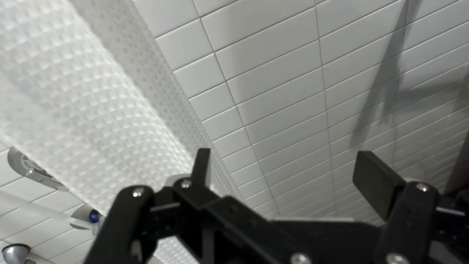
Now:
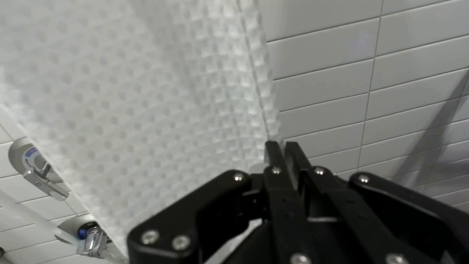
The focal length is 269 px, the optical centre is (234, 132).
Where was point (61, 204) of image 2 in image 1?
[69, 195]
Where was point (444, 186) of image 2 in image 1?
[411, 111]
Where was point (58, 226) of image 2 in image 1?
[71, 216]
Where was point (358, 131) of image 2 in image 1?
[318, 77]
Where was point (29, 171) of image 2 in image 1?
[30, 171]
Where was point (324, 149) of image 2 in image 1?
[291, 99]
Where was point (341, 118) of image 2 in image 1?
[300, 67]
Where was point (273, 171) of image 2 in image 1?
on the gripper
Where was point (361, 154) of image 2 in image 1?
[327, 97]
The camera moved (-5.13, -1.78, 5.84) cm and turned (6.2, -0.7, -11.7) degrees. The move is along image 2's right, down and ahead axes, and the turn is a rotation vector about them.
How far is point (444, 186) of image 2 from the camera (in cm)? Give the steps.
Match in image 1: (411, 111)
Lens distortion: small
With the camera's turn undone = (411, 111) rotated by (-6.2, 0.7, 11.7) degrees = (414, 177)
Shift in x = 414 − 444 = -30 px
Pixels from centre = 414 − 234 = 180 px
Depth = (focal length × move right − pixels from centre × move ahead) ÷ shift = (269 × (-5.13) − 180 × 5.84) ÷ (-30) = (-1379.97 − 1051.2) ÷ (-30) = -2431.17 ÷ (-30) = 81.0 cm
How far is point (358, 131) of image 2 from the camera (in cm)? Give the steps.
Match in image 1: (318, 77)
Lens distortion: small
With the camera's turn undone = (318, 77) rotated by (-6.2, 0.7, 11.7) degrees = (327, 125)
Shift in x = 327 − 358 = -31 px
Pixels from centre = 327 − 234 = 93 px
Depth = (focal length × move right − pixels from centre × move ahead) ÷ shift = (269 × (-5.13) − 93 × 5.84) ÷ (-31) = (-1379.97 − 543.12) ÷ (-31) = -1923.09 ÷ (-31) = 62.0 cm
